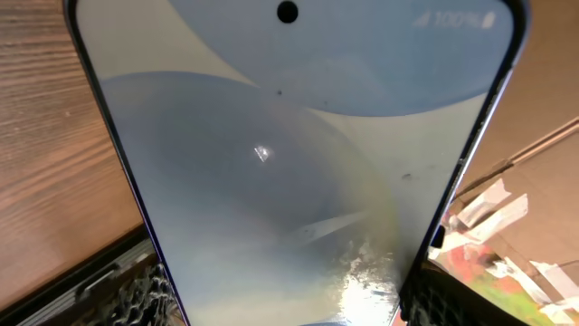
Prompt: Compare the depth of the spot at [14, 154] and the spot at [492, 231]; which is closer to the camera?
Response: The spot at [14, 154] is nearer the lens.

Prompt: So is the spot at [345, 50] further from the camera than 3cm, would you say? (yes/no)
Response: yes

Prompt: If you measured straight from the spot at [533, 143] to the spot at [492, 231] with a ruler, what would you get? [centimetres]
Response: approx 29.2cm

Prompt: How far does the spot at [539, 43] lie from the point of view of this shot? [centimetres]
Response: I'd estimate 64.9cm.

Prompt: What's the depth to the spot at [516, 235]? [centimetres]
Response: 85.0cm or so.

